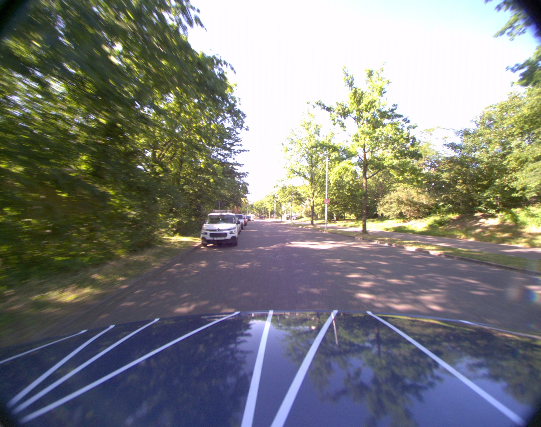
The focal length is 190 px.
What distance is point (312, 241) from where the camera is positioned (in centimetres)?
1325

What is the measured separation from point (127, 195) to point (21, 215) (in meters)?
2.80

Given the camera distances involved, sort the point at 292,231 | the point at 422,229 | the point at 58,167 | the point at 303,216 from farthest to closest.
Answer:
the point at 303,216 > the point at 292,231 > the point at 422,229 > the point at 58,167

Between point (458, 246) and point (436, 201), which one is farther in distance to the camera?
point (436, 201)

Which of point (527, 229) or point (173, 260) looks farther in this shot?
point (527, 229)

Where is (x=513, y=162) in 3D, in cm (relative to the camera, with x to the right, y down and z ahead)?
(1260, -274, 989)

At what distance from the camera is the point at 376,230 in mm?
20940

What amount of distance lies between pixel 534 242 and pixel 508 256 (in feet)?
11.5

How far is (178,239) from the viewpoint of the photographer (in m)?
11.9

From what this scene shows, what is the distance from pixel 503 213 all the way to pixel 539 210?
77.1 inches

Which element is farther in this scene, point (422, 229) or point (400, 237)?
point (422, 229)

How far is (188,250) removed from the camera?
9.00m

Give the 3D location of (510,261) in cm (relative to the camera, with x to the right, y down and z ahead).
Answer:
(961, 186, 763)

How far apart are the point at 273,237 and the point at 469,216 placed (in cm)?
1634

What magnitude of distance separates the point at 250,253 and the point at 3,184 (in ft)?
22.1

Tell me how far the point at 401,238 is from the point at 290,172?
13.9m

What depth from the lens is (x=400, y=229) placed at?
19.2 metres

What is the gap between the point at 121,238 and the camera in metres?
6.83

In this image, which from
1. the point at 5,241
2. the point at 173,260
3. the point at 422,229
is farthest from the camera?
the point at 422,229

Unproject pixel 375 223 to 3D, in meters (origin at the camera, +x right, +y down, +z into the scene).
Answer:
(14.18, 1.06, 25.87)

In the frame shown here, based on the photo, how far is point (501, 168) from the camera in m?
12.6

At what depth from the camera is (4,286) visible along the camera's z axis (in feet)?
11.1

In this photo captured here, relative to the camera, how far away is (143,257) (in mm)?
6918
